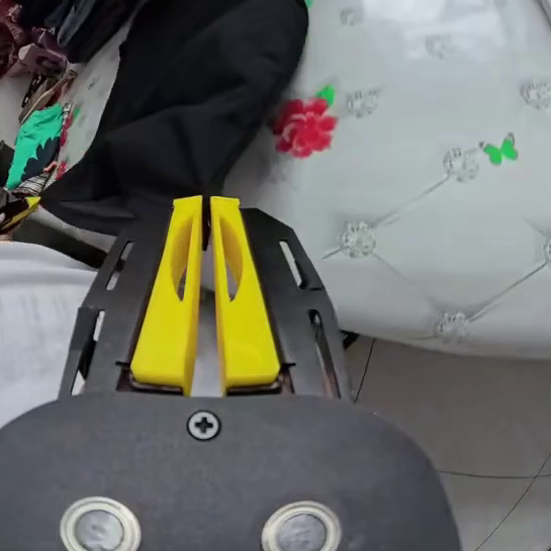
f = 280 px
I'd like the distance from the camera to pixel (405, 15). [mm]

Pixel (405, 15) lies at roughly 223 mm from the camera.

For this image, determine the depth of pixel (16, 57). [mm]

Relative to the camera, pixel (16, 57) sits at a depth of 701 mm.

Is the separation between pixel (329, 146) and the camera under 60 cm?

Yes.

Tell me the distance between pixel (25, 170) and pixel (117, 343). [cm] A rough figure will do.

In the real scene, pixel (25, 170) and pixel (117, 343) are separated by 101 cm, point to point.

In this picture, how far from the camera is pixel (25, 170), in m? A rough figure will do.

Along the camera's viewing axis, pixel (25, 170) is 0.63 m out.

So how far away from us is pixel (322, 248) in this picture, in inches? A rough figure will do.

Relative to the camera, pixel (322, 248) sits at a depth of 11 in.

